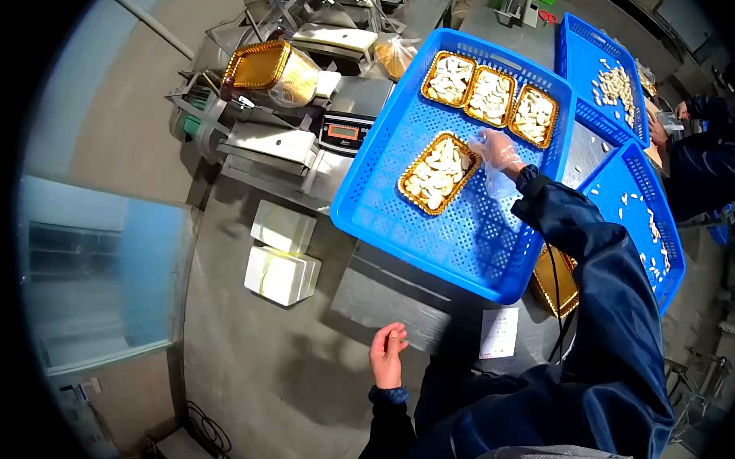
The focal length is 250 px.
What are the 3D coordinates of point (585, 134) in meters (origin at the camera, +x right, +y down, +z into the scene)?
(0.717, -0.331, 0.543)

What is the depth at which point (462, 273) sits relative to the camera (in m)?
0.508

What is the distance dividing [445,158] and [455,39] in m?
0.360

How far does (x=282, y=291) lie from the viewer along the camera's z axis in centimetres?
111.7

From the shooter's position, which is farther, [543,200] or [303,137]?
[303,137]

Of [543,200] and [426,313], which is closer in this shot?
[543,200]

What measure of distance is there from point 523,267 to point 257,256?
1180 mm

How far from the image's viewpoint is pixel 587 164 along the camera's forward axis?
54.3 centimetres

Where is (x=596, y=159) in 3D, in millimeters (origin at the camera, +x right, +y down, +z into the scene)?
(751, -242, 533)

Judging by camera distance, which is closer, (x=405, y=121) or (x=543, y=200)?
(x=543, y=200)

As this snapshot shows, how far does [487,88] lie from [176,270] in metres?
2.409

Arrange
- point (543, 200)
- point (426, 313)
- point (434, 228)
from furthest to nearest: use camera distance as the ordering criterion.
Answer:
point (426, 313)
point (434, 228)
point (543, 200)

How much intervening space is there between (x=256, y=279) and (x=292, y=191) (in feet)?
2.001

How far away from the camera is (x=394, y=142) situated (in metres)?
0.573

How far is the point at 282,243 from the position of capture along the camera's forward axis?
128.3 centimetres

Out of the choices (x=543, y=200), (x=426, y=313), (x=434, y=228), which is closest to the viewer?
(x=543, y=200)

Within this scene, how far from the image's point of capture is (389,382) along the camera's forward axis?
14.61 inches

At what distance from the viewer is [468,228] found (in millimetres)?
521

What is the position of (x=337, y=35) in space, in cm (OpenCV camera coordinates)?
(-11.3, -61.6, 60.7)

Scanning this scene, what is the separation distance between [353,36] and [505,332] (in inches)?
38.74

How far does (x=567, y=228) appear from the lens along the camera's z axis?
27.1 centimetres

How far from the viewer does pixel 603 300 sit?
16.9 cm

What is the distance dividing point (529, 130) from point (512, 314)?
492mm
